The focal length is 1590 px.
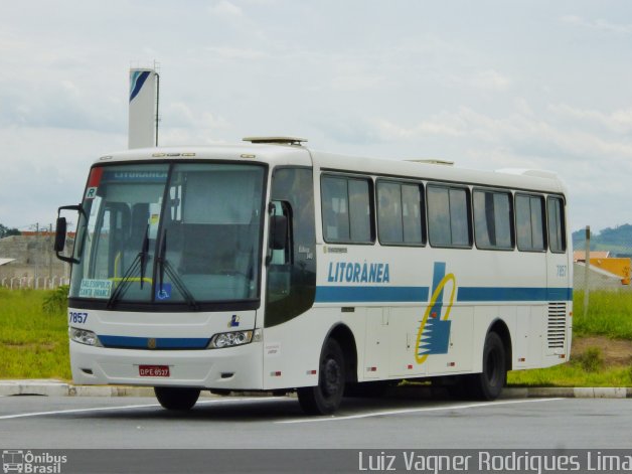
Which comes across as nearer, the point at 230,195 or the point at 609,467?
the point at 609,467

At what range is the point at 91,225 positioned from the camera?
1961cm

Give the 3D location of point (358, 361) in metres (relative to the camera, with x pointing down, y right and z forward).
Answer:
(1.65, 0.56, 20.98)

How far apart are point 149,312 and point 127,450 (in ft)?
14.9

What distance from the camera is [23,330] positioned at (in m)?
35.1

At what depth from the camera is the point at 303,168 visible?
65.4ft

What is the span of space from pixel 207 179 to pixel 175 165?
19.2 inches

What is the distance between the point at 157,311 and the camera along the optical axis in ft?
61.5

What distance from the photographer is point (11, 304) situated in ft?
148

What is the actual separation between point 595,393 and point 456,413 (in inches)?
200

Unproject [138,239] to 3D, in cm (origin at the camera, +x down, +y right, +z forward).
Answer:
(2, -213, 1906)

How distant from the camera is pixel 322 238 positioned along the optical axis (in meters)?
20.1

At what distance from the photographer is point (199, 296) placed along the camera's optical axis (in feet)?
61.3

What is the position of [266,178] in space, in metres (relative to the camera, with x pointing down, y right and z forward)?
(-0.70, -0.60, 19.14)

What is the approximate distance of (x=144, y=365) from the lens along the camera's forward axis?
1873 cm

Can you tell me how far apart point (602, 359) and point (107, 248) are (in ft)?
44.4

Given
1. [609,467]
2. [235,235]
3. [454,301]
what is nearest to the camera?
[609,467]

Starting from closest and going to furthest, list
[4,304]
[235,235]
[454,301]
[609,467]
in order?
[609,467] < [235,235] < [454,301] < [4,304]

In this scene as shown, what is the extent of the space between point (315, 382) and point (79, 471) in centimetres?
750

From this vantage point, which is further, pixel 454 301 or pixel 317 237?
pixel 454 301

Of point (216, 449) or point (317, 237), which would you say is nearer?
point (216, 449)

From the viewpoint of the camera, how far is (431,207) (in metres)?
23.1

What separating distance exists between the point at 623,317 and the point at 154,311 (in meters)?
17.7
